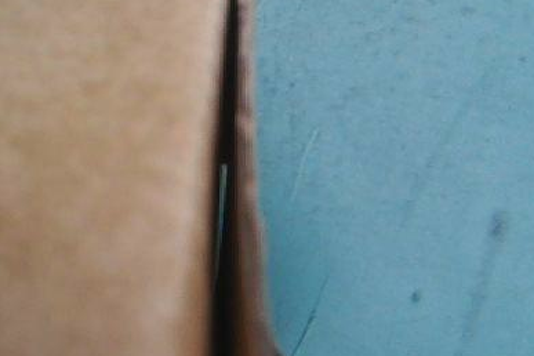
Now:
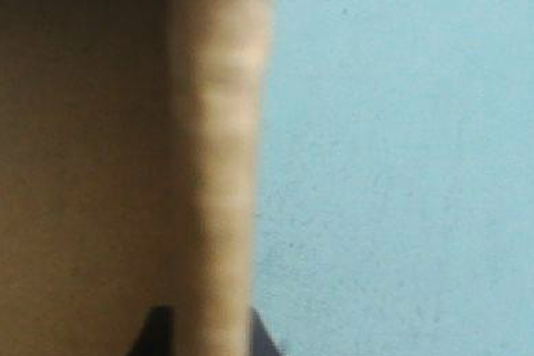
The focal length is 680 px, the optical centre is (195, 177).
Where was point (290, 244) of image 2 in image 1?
[517, 61]
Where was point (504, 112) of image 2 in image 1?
out of view
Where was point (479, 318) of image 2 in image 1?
out of view
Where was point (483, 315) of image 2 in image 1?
out of view
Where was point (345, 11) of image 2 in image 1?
out of view
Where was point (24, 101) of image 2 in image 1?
out of view
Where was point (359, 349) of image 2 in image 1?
out of view
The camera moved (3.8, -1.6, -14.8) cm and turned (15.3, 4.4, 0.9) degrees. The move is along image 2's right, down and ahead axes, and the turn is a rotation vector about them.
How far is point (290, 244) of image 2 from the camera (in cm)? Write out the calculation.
In image 1: (517, 61)
Lens distortion: small
Corrected for the turn = (517, 61) rotated by (-15.3, -4.4, -0.9) degrees = (452, 240)
Disparity in x = 452 - 290 = 162 px
Pixels from centre = 452 - 195 = 257 px
Depth = (focal length · move right - pixels from centre · move ahead) / disparity = (680 · 3.8 - 257 · (-14.8)) / 162 = (2584 - (-3803.6)) / 162 = 6387.6 / 162 = 39.4 cm
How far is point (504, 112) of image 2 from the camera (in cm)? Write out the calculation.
In image 1: out of view, so can't triangulate
Depth ≈ 42.7 cm
